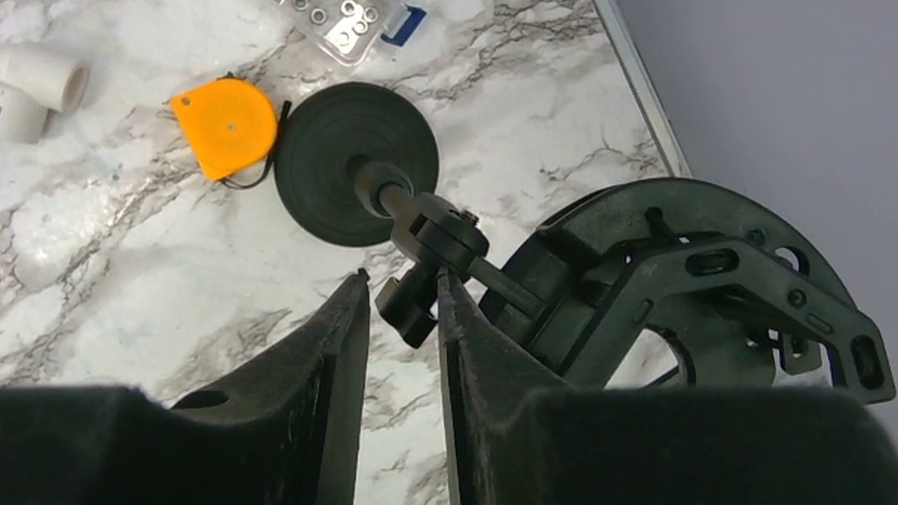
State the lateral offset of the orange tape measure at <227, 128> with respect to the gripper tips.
0.116 m left
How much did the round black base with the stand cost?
I can't tell its price from the photo.
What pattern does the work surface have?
Grey marble-like veining on white
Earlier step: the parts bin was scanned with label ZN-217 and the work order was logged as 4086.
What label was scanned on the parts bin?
The label scanned on the parts bin was ZN-217.
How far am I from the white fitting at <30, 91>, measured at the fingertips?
0.292 m
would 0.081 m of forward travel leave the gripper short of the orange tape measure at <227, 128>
Yes
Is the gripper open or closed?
The gripper is open, with a gap between its two fingers.
